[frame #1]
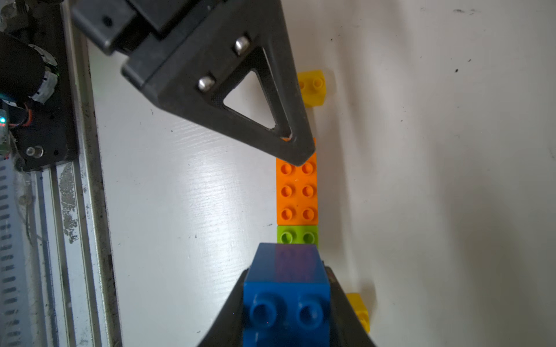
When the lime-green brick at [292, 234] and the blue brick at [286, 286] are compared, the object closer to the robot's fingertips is the blue brick.
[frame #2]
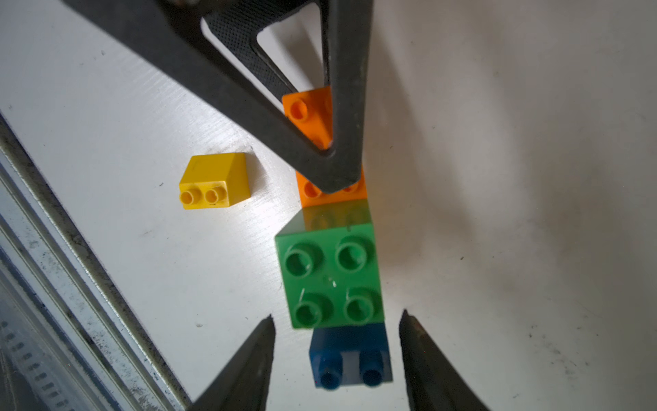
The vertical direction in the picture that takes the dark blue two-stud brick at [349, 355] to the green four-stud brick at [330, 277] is up.
